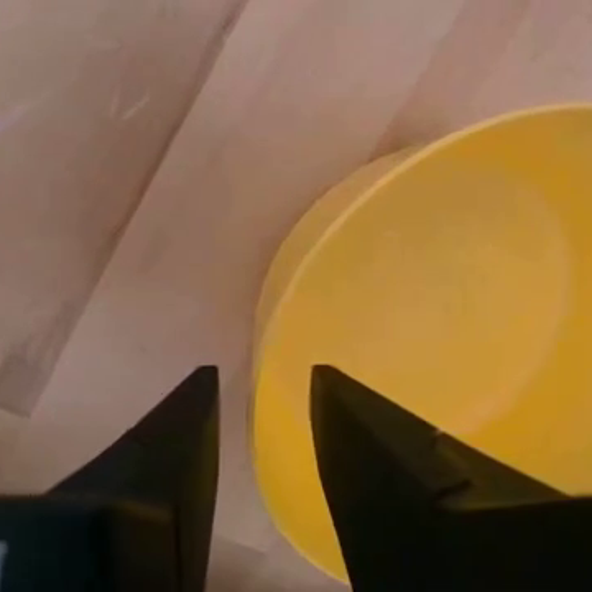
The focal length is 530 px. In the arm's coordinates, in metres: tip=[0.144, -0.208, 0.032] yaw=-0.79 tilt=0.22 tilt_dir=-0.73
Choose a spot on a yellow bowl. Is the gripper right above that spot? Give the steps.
Yellow bowl: pixel (505, 277)
Spot straight below the gripper: (220, 315)
Error right in the image ≈ 0.086 m
Error up in the image ≈ 0.008 m
Image right, in the arm's axes = (cos(yaw), sin(yaw)) = (cos(-0.79), sin(-0.79)) = (0.704, -0.710)
Image up, in the arm's axes = (-sin(yaw), cos(yaw)) = (0.710, 0.704)
Move = error right × image right + error up × image up = 0.086 × (0.704, -0.710) + 0.008 × (0.710, 0.704) = (0.066, -0.055) m
New position = tip + move = (0.144, -0.208) + (0.066, -0.055) = (0.210, -0.263) m
Distance to move = √(0.066² + (-0.055)²) = 0.086 m
Lined up (within 0.02 m)? 0.086 ≥ 0.02, so no
